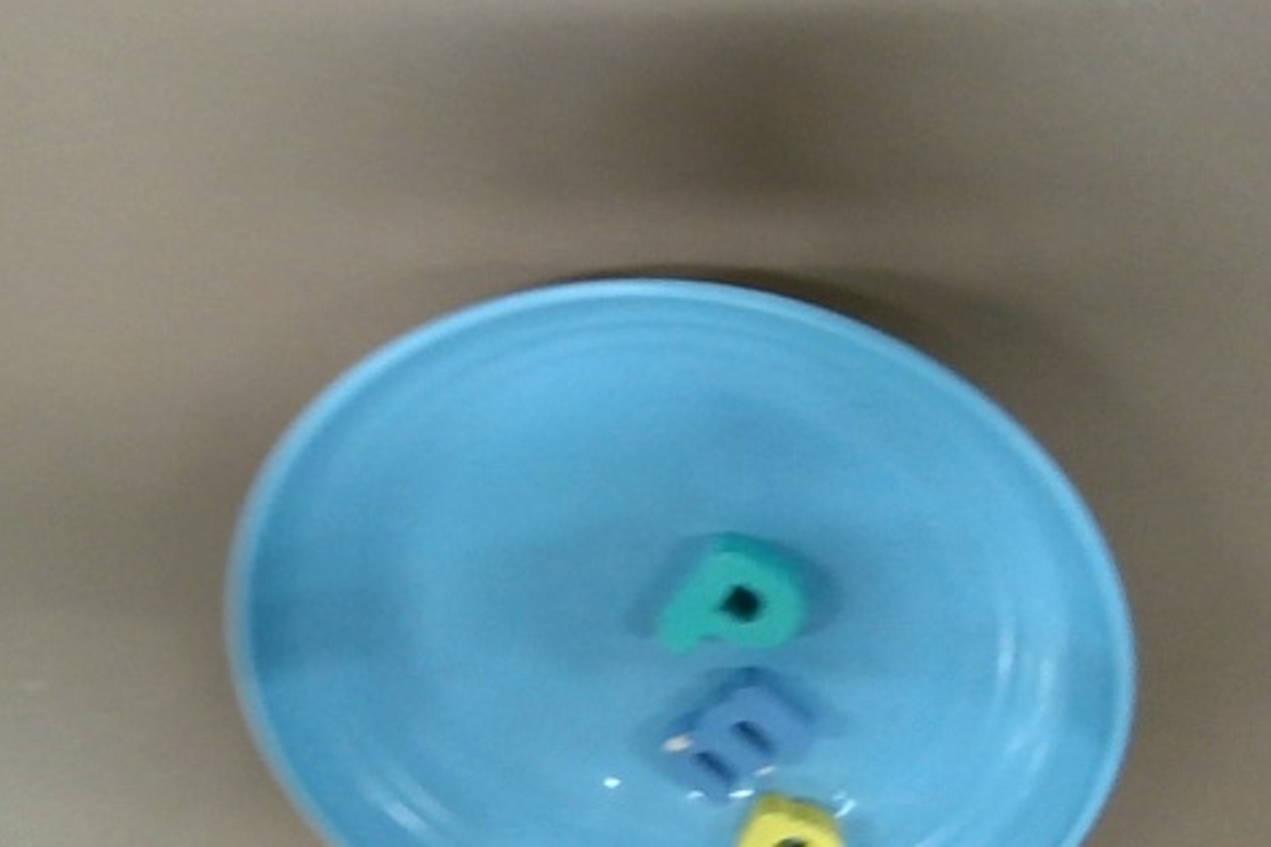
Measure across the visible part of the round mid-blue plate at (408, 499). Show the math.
Actual size ≈ 19.3 cm
Edges: (229, 643), (1132, 643)
Size in the image = 1132 − 229 = 903 px
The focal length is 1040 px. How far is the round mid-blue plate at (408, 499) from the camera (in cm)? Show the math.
Distance = focal length × actual size / size in the image = 1040 × 19.3 / 903 = 22.2 cm
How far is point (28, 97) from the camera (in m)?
0.213
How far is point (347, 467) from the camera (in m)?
0.226
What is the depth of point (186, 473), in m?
0.253
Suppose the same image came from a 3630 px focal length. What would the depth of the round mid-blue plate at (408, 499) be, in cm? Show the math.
Distance = focal length × actual size / size in the image = 3630 × 19.3 / 903 = 77.6 cm
